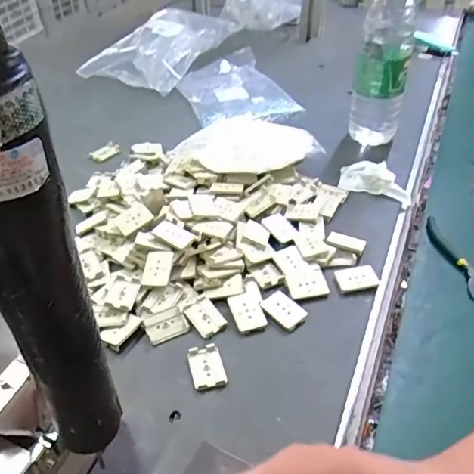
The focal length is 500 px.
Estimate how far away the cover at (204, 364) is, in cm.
43.1
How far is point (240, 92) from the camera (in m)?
0.808
